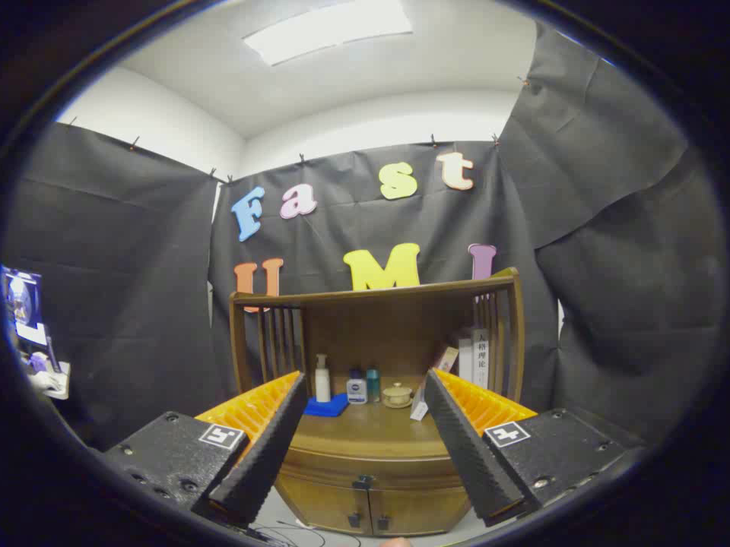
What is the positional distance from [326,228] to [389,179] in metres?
0.45

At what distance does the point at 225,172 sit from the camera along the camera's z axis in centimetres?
148.6

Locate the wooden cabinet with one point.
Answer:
(372, 463)

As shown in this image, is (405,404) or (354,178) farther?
(354,178)

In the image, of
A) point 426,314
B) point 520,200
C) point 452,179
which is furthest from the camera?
point 452,179

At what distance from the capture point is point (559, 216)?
28.41 inches

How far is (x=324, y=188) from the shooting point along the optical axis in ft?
4.20

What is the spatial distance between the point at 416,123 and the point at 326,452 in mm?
2282

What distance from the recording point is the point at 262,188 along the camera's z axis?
1380mm

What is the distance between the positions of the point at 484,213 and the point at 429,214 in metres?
0.27

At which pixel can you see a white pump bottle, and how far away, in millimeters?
[322, 378], 679 millimeters

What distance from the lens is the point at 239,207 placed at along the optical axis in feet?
4.50

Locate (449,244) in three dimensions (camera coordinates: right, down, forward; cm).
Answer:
(38.0, -15.3, 105.8)

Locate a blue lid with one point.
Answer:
(357, 373)

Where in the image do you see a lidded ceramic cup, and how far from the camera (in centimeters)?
(398,395), 59.0 centimeters

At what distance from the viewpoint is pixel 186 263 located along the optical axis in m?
1.09

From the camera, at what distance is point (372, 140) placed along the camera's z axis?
1.69 meters

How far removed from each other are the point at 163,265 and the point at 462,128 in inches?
90.02

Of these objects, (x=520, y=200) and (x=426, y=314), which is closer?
(x=426, y=314)

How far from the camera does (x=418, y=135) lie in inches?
53.37

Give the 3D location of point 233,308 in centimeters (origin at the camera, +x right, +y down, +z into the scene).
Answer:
(-27.3, 8.3, 44.9)
